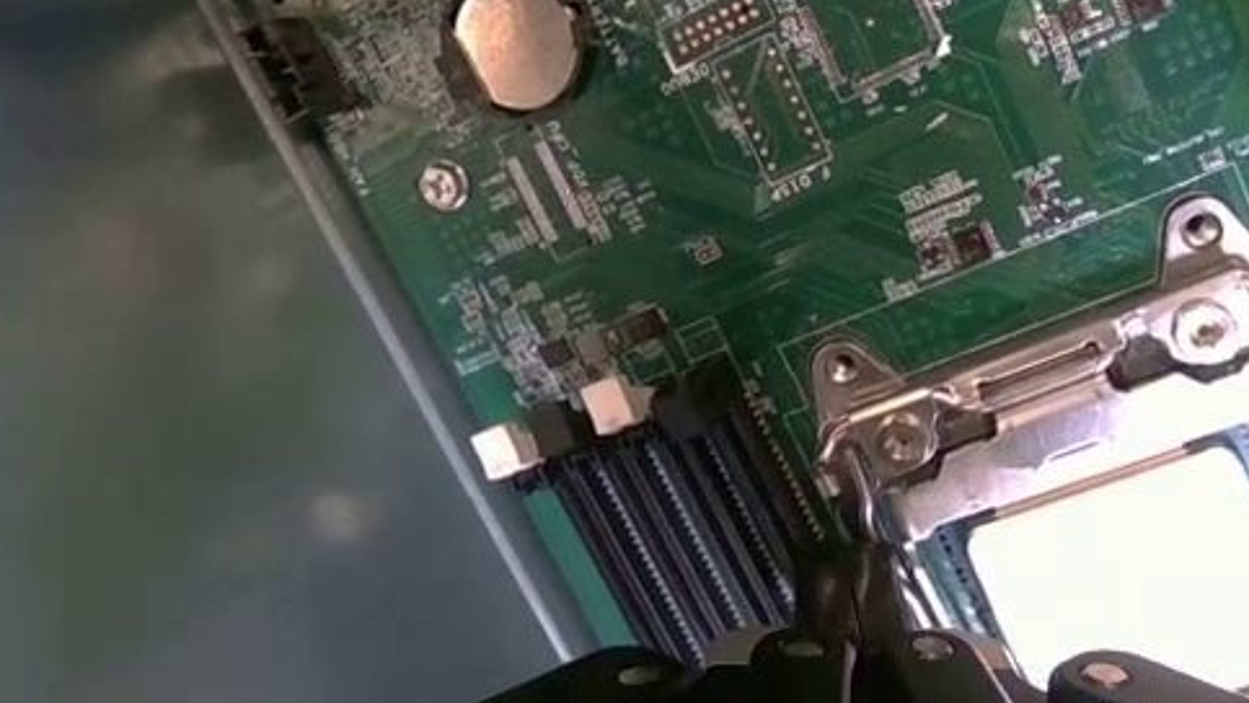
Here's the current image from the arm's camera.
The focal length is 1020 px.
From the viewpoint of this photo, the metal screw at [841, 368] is 0.16 metres away.
